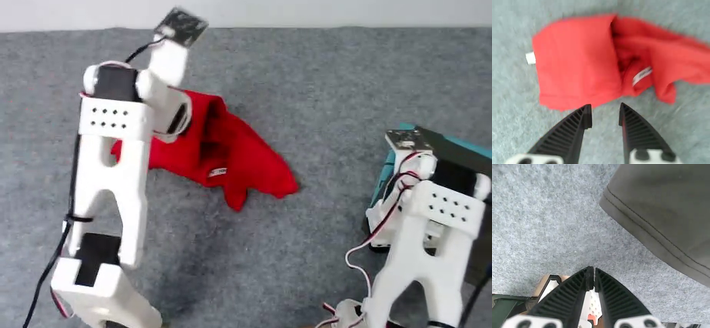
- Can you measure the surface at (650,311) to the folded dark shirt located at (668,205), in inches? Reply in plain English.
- From the surface at (650,311) to the folded dark shirt located at (668,205) it is 8.0 inches.
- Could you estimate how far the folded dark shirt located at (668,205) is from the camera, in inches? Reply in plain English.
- Looking through the camera, the folded dark shirt located at (668,205) is about 4.9 inches away.
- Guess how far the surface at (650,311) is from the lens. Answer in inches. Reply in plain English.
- The surface at (650,311) has a depth from the camera of 10.4 inches.
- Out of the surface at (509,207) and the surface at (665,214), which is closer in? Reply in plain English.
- Looking at the surface at (509,207) and the surface at (665,214), the camera sits closer to the surface at (665,214).
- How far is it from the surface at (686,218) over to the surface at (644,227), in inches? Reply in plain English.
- The surface at (644,227) lies at a distance from the surface at (686,218) of about 1.3 inches.
